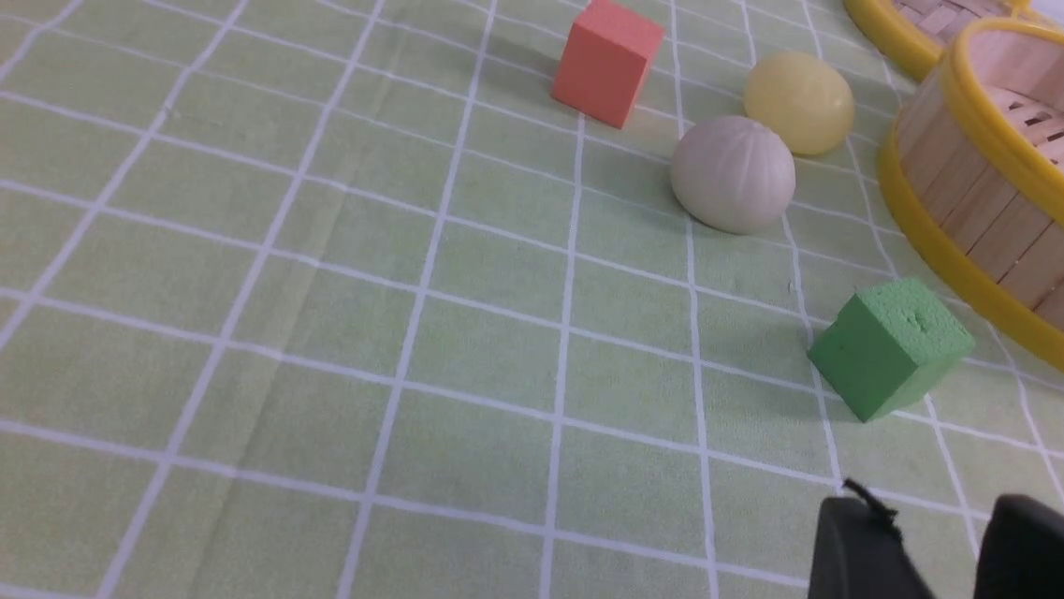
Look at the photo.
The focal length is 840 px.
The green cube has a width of 4.8 centimetres.
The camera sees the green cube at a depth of 28.1 centimetres.
